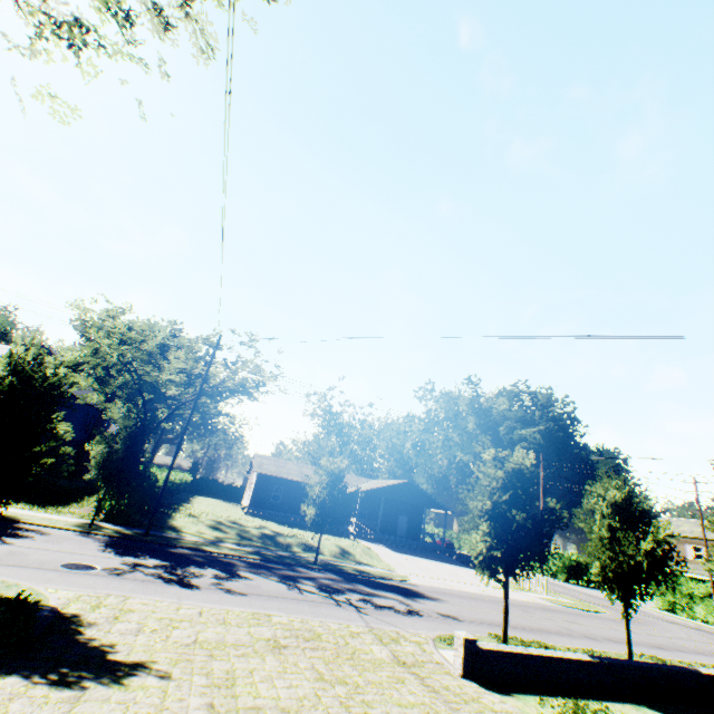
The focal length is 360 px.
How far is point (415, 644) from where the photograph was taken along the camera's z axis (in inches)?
440

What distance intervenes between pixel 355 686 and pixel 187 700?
3494 millimetres

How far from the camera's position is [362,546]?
99.0ft

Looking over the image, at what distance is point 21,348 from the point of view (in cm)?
1019

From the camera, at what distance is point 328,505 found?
72.9 feet

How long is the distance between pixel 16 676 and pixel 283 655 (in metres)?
5.22

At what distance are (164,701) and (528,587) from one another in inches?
1306

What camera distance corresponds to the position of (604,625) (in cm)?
2102

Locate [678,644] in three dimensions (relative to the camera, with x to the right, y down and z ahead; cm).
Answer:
(1806, 1612, 2003)

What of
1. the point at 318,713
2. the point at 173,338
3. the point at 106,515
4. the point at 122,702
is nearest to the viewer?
the point at 122,702

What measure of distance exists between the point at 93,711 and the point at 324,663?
523cm

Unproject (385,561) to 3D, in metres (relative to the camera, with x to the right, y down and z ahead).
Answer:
(2.22, 15.99, 27.89)

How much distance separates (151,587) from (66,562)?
344 centimetres

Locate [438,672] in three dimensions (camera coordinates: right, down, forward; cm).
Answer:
(217, 835, 945)

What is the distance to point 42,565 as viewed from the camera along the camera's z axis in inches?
453

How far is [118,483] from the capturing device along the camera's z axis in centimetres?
1906

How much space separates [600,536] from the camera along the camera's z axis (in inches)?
631

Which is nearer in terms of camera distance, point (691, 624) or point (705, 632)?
point (705, 632)

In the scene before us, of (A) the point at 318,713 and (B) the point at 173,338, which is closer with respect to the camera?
(A) the point at 318,713

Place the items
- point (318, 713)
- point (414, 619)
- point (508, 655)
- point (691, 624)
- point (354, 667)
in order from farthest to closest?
point (691, 624), point (414, 619), point (508, 655), point (354, 667), point (318, 713)

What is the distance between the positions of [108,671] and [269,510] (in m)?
33.1

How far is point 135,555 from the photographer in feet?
49.7

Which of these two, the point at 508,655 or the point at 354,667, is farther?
the point at 508,655
